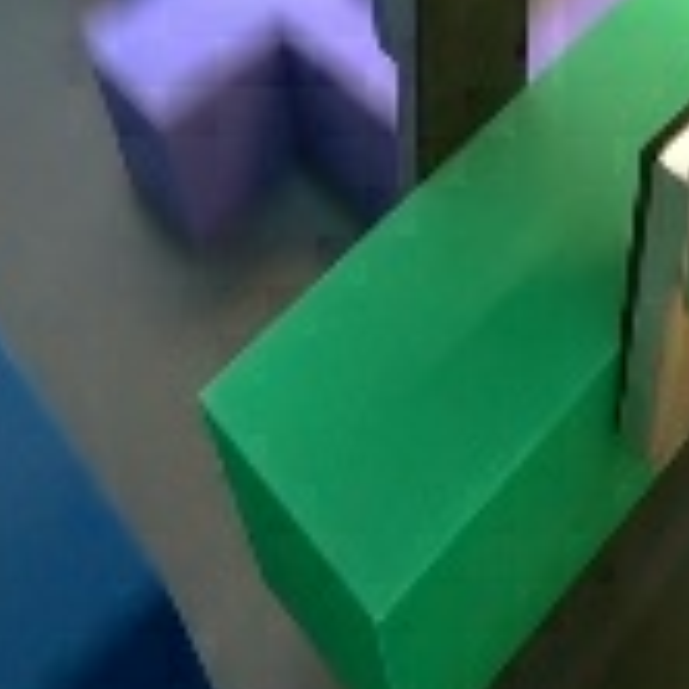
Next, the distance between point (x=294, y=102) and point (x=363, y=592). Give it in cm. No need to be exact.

Around 14cm, point to point.

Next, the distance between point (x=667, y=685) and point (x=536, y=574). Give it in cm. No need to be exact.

Around 5cm, point to point.

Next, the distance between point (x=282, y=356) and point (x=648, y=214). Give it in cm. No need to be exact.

Around 5cm, point to point.

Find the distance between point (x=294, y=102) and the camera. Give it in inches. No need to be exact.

Roughly 9in from the viewpoint.

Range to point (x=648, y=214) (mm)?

The camera is 108mm from point (x=648, y=214).

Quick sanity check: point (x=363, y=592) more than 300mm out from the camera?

no

